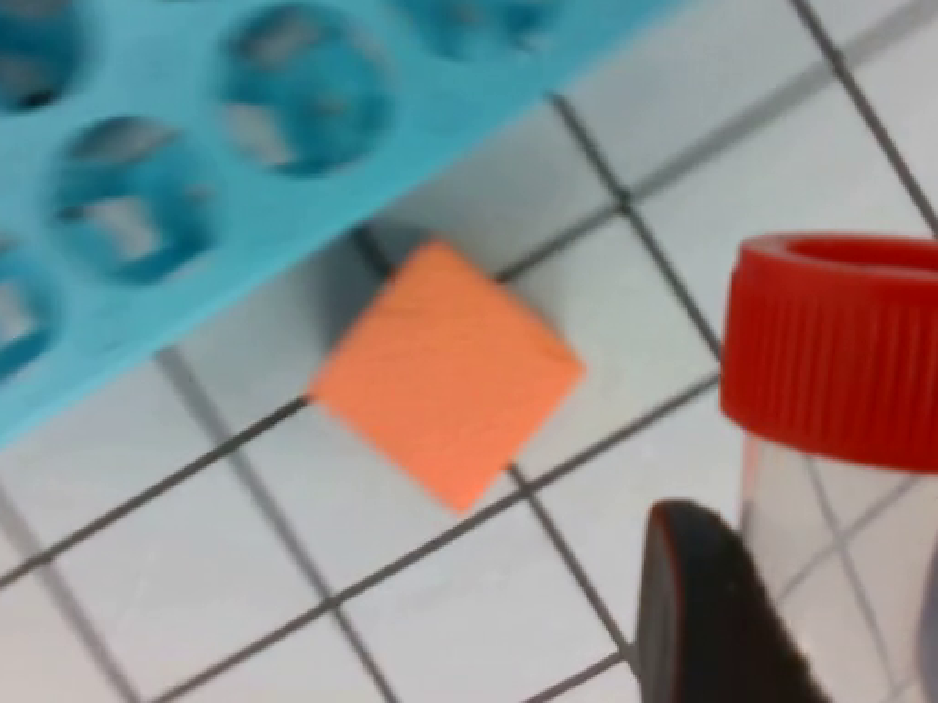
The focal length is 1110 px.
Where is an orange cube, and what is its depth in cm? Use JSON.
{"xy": [448, 373], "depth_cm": 19.0}
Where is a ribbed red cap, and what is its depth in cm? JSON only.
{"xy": [854, 358], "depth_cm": 9.0}
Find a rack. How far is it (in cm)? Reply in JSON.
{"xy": [156, 55], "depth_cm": 17.2}
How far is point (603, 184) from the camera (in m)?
0.22
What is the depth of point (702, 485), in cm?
22.6
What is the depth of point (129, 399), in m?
0.23
